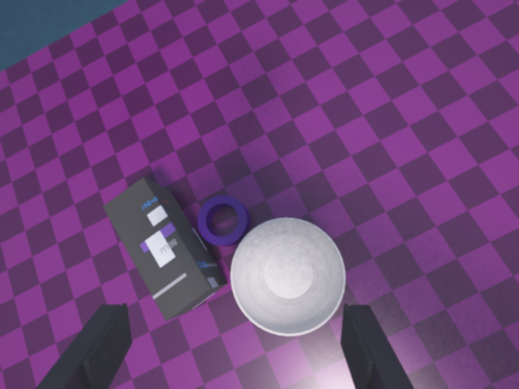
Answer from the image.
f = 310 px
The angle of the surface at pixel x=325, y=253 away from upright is 41°.
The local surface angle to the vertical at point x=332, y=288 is 38°.
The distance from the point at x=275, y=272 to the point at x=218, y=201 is 3 inches.
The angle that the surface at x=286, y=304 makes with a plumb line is 50°.
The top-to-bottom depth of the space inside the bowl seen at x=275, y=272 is 1 inch.
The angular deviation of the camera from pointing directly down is 15°.
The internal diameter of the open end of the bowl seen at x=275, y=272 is 4 inches.
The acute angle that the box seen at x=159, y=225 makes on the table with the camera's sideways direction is 55°.
